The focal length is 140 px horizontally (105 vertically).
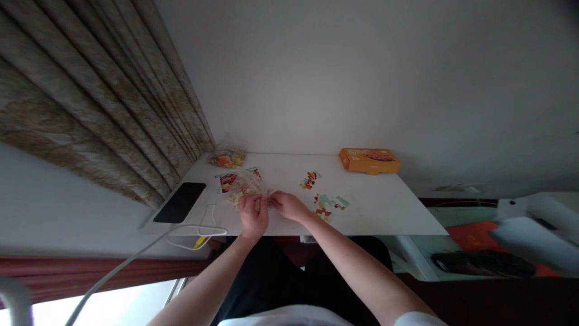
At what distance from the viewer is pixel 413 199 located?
52.2 centimetres

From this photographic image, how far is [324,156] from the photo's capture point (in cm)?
69.7

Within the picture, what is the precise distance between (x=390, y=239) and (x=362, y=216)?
1.552 ft

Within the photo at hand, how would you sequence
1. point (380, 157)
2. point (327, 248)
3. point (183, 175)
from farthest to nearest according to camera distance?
point (380, 157)
point (183, 175)
point (327, 248)

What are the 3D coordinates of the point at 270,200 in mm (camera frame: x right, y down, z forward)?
(-51, 147, 424)

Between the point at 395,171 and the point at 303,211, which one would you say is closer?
the point at 303,211

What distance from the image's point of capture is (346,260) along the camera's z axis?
0.956ft

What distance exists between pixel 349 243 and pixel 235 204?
336 mm

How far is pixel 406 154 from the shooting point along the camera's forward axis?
2.675 feet

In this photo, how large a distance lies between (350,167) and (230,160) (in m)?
0.517

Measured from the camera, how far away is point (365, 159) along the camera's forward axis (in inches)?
24.32

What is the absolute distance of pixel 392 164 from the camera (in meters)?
0.617

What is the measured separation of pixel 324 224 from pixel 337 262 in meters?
0.096

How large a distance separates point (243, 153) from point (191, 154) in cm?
20.8

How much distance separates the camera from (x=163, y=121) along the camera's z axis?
432mm

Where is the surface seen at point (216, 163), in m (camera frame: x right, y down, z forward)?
(-0.306, -0.003, 0.614)

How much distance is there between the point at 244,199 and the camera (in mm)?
361

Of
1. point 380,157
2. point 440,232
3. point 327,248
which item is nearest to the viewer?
point 327,248

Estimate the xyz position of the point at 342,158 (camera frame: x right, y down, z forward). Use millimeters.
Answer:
(266, -35, 681)

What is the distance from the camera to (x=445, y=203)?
1.209 m

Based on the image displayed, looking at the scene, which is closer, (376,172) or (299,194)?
(299,194)

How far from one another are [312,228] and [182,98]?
0.625m

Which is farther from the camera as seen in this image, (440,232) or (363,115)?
(363,115)
